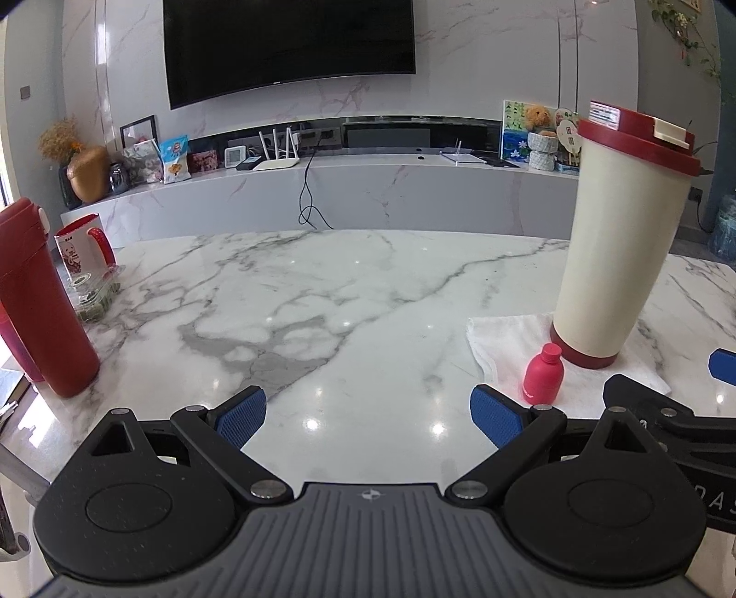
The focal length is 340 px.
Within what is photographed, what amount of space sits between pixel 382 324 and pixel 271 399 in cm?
10.7

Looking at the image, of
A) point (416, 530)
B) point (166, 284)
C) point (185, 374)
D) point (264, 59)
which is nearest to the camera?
point (416, 530)

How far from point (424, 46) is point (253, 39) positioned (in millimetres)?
721

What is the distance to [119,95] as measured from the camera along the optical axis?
4.153 ft

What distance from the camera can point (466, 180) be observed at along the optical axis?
1210 millimetres

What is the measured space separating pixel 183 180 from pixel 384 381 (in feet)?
5.28

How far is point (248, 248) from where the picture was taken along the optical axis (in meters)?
0.41

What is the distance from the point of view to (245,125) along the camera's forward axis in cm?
137.5

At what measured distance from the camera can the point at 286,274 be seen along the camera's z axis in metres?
0.35

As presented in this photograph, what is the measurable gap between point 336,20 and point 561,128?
3.387 ft

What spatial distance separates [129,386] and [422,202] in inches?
48.16

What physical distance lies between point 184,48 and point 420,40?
1067mm

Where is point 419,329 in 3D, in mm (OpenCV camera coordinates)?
(38, 17, 267)

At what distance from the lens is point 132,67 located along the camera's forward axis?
117.5 centimetres

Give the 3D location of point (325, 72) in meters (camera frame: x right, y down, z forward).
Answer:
(-0.181, -0.951, 1.152)

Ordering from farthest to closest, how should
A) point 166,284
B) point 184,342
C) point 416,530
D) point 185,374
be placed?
1. point 166,284
2. point 184,342
3. point 185,374
4. point 416,530

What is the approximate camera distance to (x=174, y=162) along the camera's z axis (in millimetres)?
1356

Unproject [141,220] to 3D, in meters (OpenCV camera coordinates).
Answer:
(-1.165, -0.443, 1.433)

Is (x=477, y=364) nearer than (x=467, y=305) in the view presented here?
Yes

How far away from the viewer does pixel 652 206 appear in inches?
5.12

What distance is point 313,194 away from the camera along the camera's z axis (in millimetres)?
1299

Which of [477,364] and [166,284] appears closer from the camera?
[477,364]

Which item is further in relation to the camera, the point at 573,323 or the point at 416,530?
the point at 573,323
